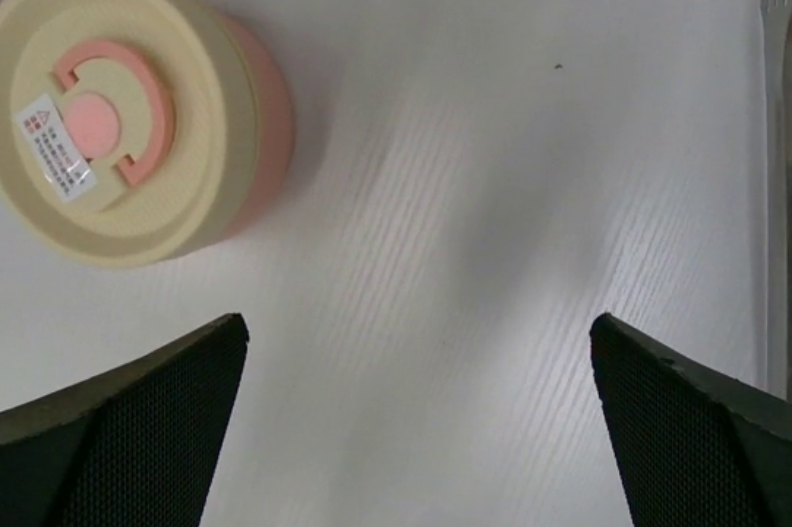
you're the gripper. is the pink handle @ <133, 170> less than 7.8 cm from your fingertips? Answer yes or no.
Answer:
No
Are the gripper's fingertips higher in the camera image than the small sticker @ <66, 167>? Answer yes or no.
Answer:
No
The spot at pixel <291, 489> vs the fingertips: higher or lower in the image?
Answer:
Lower
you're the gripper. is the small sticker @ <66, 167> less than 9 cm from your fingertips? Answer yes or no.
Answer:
No
